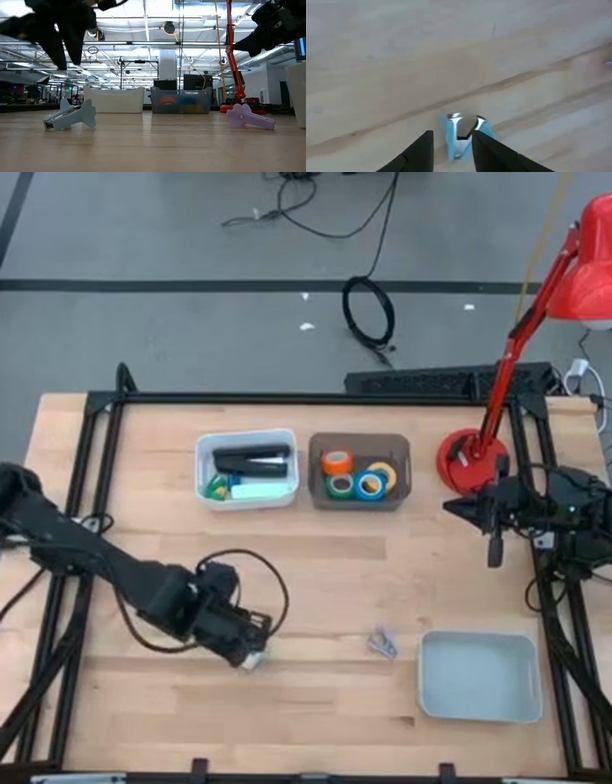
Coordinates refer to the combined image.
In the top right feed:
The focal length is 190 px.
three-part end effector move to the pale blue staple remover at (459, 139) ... right 0.015 m / down 0.043 m / forward 0.069 m
